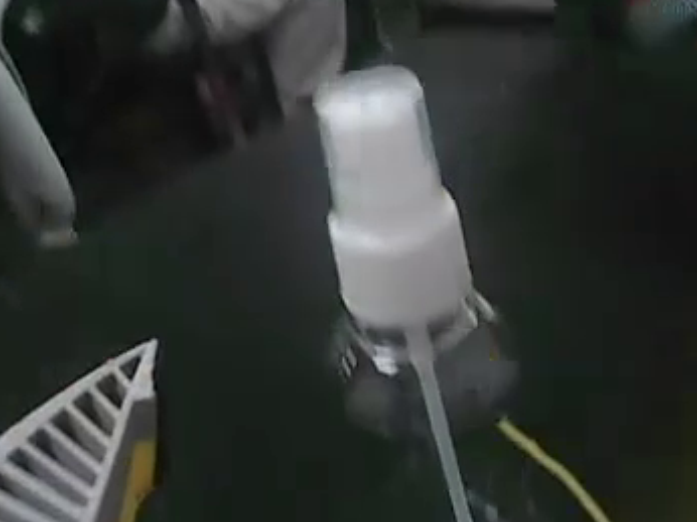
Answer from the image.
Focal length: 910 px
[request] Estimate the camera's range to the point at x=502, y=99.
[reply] 497 mm
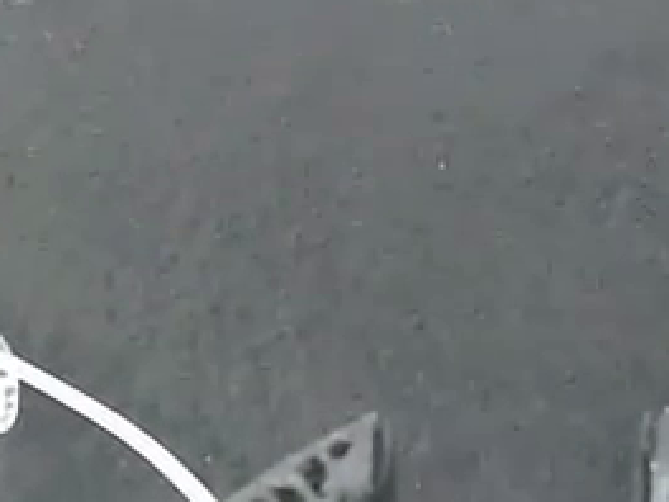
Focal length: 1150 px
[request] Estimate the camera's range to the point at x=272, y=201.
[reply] 243 mm
